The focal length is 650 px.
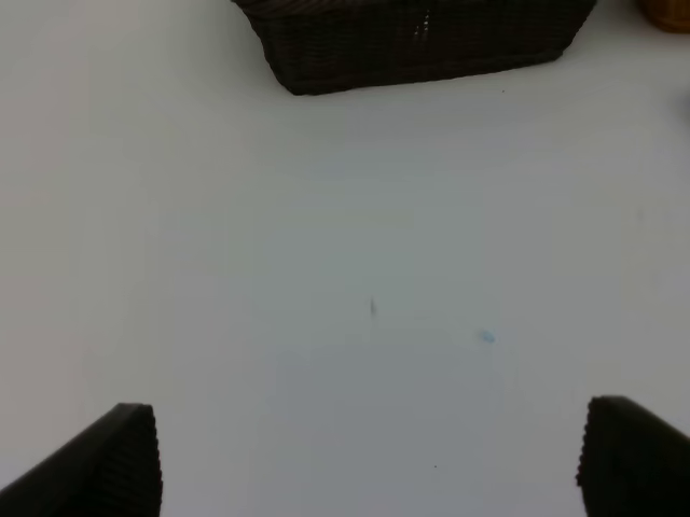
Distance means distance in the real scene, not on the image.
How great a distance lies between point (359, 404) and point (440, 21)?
285 mm

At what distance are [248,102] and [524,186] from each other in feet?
0.740

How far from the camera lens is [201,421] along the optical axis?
0.371 meters

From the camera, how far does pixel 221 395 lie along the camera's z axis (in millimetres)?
380

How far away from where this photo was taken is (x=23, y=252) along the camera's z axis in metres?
0.440

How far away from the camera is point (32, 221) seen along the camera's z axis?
456 mm

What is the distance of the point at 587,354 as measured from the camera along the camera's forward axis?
396 millimetres

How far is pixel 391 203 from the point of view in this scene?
46.6cm

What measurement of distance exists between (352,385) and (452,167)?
19.0 centimetres

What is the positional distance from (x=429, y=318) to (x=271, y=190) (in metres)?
0.151

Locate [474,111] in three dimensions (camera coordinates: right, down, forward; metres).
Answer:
(0.104, -0.114, 0.522)

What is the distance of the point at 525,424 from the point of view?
1.214 feet

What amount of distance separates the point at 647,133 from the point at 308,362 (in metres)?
0.320

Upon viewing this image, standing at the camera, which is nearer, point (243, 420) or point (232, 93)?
point (243, 420)

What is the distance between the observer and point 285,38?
1.532ft

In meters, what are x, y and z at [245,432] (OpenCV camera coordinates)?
(-0.055, 0.099, 0.367)

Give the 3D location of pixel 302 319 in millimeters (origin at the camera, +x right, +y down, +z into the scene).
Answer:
(-26, 40, 410)

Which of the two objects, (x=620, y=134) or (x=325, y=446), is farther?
(x=620, y=134)

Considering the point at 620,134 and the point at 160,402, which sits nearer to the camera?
the point at 160,402

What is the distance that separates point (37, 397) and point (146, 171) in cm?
17.9

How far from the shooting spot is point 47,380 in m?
0.386
